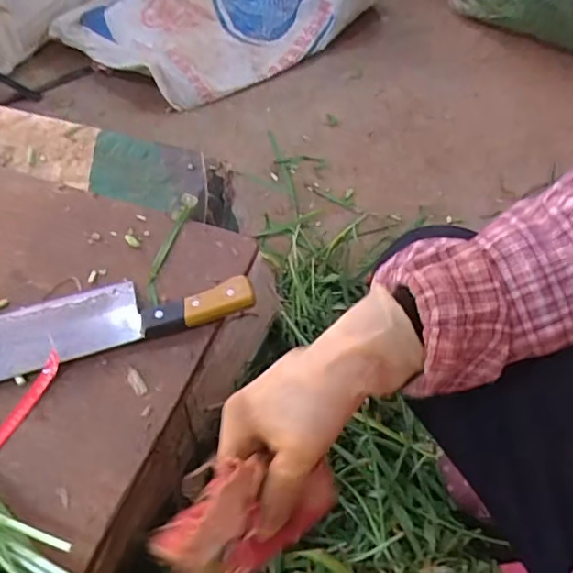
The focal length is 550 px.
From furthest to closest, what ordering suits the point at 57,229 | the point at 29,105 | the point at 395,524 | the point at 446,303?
1. the point at 29,105
2. the point at 395,524
3. the point at 57,229
4. the point at 446,303

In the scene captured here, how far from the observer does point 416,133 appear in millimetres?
1147

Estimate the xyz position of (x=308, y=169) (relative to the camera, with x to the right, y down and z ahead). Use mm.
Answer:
(45, -234, 1127)

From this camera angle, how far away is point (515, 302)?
33.7cm

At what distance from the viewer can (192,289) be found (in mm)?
504

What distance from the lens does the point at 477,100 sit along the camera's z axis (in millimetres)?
1195

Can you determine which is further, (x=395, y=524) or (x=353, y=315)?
(x=395, y=524)

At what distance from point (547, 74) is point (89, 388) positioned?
1.23 meters

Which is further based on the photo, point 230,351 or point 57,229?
point 230,351

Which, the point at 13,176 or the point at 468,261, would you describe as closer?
the point at 468,261

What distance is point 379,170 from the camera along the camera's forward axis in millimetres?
1102

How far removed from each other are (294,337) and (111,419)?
1.480 feet

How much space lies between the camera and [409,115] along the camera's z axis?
1.17m

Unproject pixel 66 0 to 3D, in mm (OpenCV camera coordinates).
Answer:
(-531, -687, 1387)

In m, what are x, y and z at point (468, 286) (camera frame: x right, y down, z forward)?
(0.111, 0.001, 0.335)

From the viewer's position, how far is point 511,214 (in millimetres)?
354

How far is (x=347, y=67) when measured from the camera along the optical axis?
1279 mm

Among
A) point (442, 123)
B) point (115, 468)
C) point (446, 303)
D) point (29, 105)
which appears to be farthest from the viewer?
point (29, 105)

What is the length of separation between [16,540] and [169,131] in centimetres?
101.8

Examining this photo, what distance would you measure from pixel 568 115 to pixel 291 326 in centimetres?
75.6

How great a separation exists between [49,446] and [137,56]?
997 millimetres

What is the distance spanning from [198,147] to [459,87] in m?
0.58

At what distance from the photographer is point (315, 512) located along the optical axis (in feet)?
1.12
